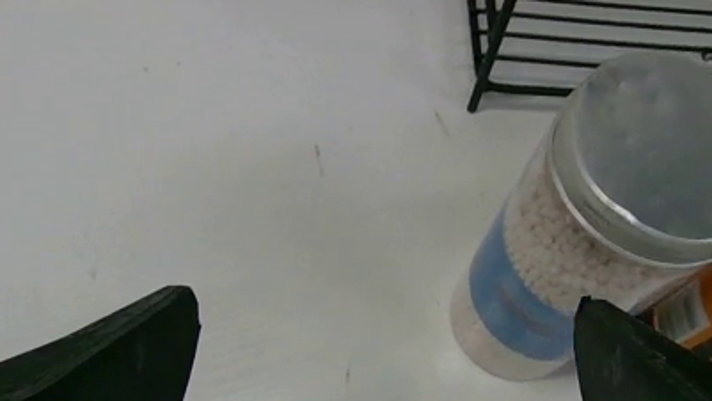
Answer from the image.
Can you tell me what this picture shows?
A clear container of small pale beads with a blue band sits on a scuffed white surface near a black wire rack, with two dark gripper fingers at the bottom and part of an orange item at the right edge.
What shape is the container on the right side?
It is a cylinder with a round top.
Which way is the blue label at (521,300), left or right of the gripper jaws?
Pretty sure it's right.
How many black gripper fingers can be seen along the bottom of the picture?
Two black gripper fingers are visible, one on the left and one on the right.
